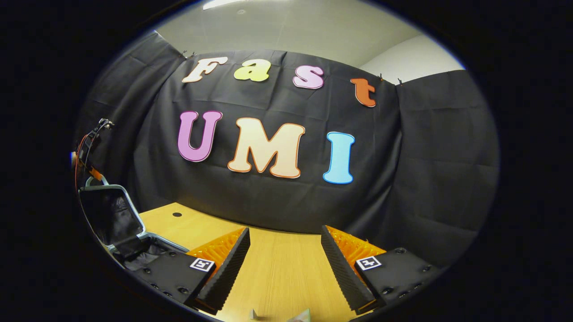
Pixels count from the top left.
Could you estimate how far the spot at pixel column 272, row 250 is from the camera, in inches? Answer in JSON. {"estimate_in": 20.6}
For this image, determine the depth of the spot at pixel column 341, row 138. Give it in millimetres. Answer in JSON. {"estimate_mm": 719}
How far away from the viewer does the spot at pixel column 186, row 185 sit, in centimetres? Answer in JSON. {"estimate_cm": 64.9}
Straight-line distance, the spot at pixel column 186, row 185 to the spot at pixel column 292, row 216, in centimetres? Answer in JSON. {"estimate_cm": 61.5}
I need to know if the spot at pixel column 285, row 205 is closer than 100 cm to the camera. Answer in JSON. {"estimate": true}
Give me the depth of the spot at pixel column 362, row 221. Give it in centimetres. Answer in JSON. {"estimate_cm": 73.7}
